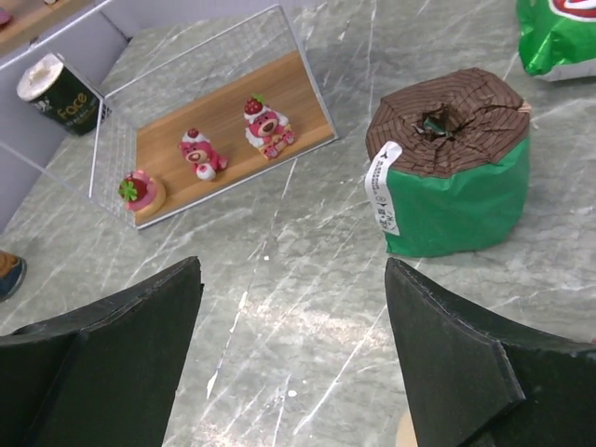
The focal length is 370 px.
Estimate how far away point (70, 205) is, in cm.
58.3
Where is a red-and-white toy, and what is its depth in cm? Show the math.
Location: (196, 146)
Edges: (183, 137), (216, 172)
Span in the image = sqrt((216 - 183)**2 + (172 - 137)**2) = 48 px
Physical span ~ 5.7 cm
Depth = focal length * physical span / span in the image = 370 * 5.7 / 48 = 43.9 cm
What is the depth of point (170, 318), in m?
0.116
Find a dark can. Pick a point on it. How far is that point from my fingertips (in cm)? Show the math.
Where the fingertips would meet: at (291, 267), depth ~ 14.9 cm
Dark can: at (48, 86), depth ~ 58.0 cm
Ahead = object depth - fingertip depth = 58.0 - 14.9 = 43.1 cm
Right of the fingertips ~ -40.6 cm
Down from the fingertips ~ -23.6 cm
Total distance = sqrt(ahead**2 + right**2 + down**2) = sqrt(43.1**2 + (-40.6)**2 + (-23.6)**2) = 63.7 cm
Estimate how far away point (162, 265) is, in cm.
45.7
